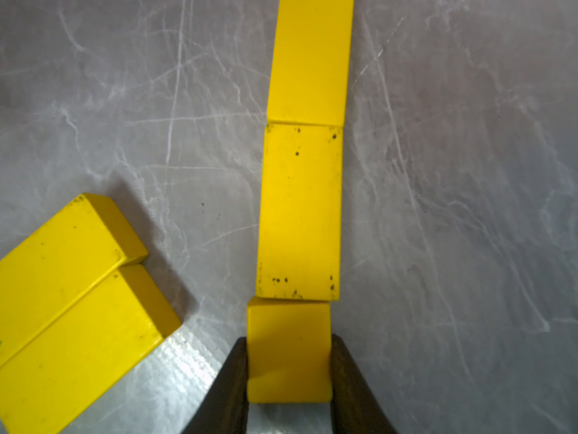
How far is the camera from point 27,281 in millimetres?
91

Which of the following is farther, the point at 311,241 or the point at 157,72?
the point at 157,72

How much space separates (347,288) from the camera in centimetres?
10.2

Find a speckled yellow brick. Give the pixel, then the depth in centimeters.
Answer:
[300, 210], 9.1 centimeters

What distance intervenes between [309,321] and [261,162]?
0.06 meters

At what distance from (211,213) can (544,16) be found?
17.6 cm

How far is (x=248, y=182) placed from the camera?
0.11 m

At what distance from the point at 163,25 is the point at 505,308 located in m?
0.19

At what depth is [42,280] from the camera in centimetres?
9.1

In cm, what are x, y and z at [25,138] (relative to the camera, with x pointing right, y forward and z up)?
(-12.3, 11.3, 3.4)

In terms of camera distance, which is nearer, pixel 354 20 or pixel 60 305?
pixel 60 305

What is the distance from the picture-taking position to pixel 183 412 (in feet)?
0.33

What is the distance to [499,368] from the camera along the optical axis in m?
0.10

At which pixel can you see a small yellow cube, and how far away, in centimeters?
[289, 338], 8.8 centimeters

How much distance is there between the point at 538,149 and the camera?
0.11m

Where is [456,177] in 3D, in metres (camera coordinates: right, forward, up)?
(0.073, 0.106, 0.016)

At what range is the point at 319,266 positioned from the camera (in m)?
0.09
